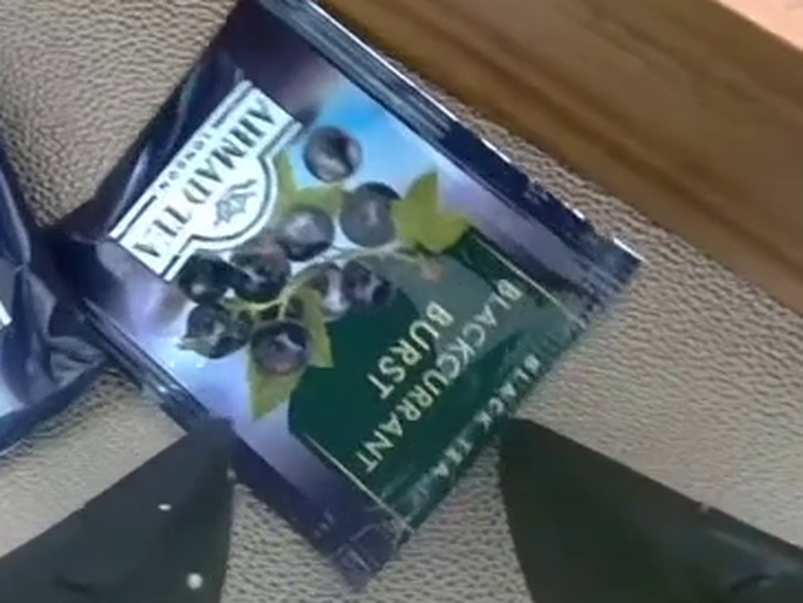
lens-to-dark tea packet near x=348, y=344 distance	11.1 centimetres
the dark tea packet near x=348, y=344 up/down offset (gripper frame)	1.4 centimetres up
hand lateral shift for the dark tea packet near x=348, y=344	0.5 centimetres left
